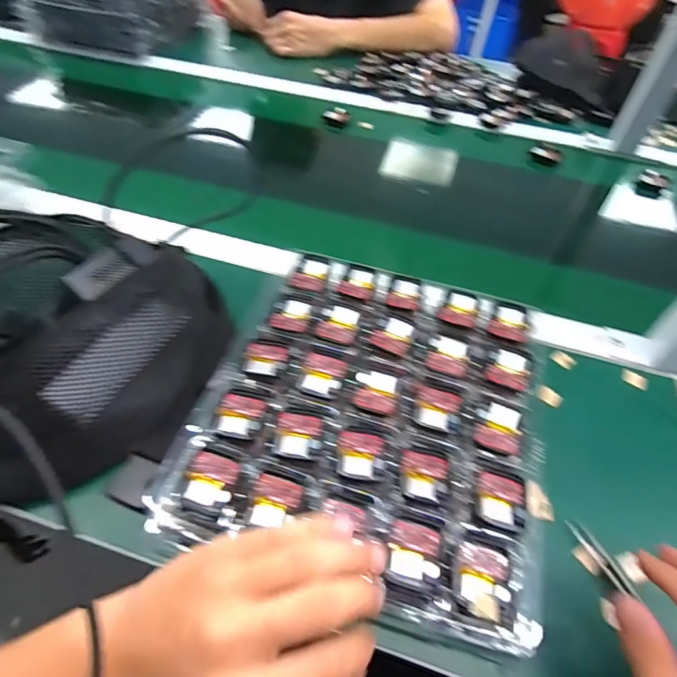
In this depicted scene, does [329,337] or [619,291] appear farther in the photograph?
[619,291]

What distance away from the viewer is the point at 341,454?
13.23 inches

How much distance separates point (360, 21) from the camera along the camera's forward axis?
890 millimetres

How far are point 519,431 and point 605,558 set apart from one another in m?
0.11

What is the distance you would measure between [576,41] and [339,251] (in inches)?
26.59

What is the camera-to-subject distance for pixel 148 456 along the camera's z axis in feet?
1.22

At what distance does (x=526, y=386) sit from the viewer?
0.38m

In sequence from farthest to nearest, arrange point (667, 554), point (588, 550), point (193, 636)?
point (588, 550)
point (667, 554)
point (193, 636)

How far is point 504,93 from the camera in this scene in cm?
80.5

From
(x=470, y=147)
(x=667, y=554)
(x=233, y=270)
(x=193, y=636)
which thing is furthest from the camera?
(x=470, y=147)

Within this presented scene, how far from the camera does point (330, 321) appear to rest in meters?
0.41

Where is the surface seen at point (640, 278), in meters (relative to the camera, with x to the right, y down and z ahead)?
(0.539, -0.108, 0.811)

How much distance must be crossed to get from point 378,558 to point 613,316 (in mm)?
733

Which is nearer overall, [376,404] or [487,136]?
[376,404]

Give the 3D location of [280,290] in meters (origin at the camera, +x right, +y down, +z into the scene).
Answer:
(-0.057, -0.047, 0.443)

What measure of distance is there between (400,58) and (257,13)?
0.32 meters

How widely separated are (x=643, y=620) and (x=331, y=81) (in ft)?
2.85

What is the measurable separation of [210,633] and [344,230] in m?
0.45

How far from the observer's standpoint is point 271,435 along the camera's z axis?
1.131 feet

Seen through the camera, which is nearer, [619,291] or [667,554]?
[667,554]

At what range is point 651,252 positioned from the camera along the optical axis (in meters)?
0.79

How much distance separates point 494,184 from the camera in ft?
2.46

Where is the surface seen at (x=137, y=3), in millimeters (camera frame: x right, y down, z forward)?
(-360, -601, 793)
